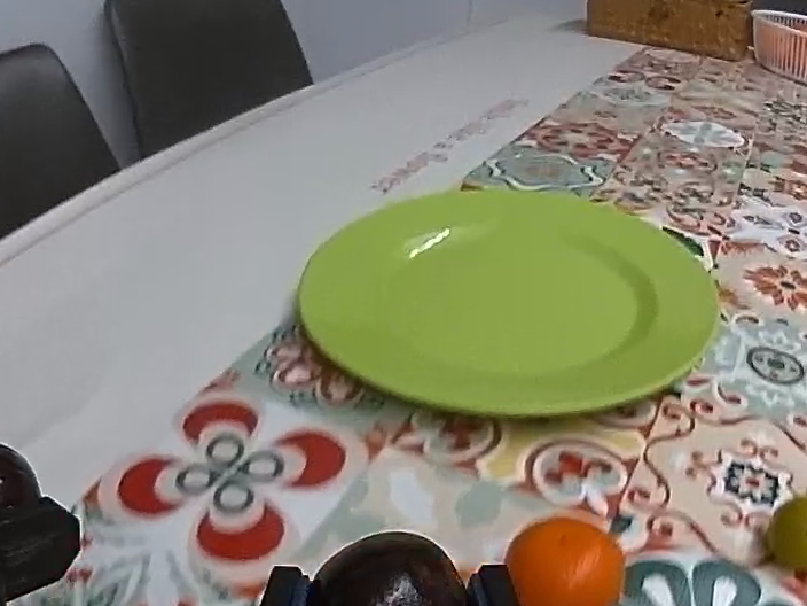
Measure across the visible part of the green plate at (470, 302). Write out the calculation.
Physical size ≈ 21.4 cm
Edge pixels: (298, 293), (717, 313)
Apparent size = √((717 - 298)² + (313 - 293)²) = 419 px
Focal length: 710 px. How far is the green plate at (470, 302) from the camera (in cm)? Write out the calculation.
Depth = focal length · physical size / apparent size = 710 · 21.4 / 419 = 36.3 cm
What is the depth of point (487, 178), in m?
0.52
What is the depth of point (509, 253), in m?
0.41
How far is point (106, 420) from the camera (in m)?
0.32
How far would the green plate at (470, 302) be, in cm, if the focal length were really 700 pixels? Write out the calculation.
Depth = focal length · physical size / apparent size = 700 · 21.4 / 419 = 35.8 cm
